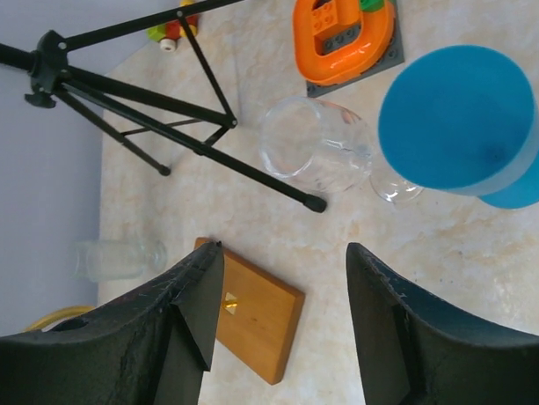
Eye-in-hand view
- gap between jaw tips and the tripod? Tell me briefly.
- 33.7 centimeters in a straight line.
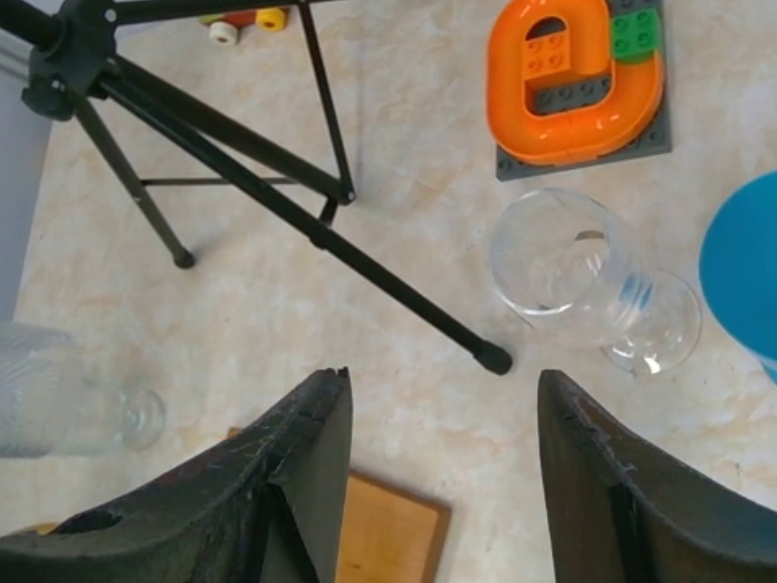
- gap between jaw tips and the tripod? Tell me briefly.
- 31.2 centimeters in a straight line.
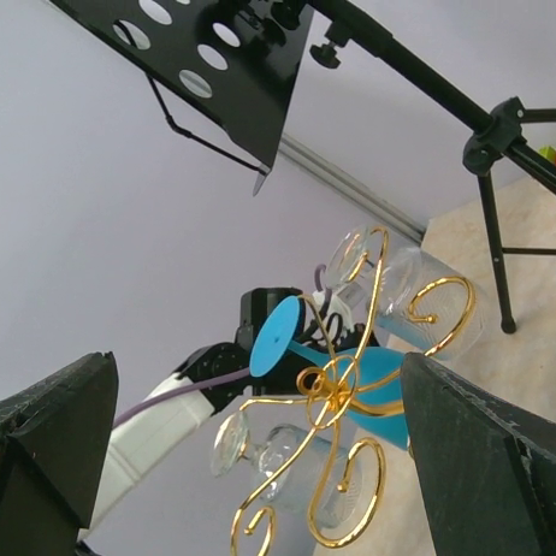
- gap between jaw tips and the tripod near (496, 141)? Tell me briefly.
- 38.3 centimeters in a straight line.
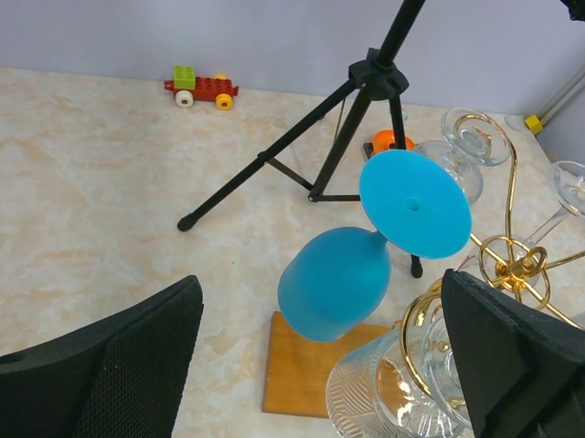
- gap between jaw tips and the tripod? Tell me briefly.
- 33.9 centimeters in a straight line.
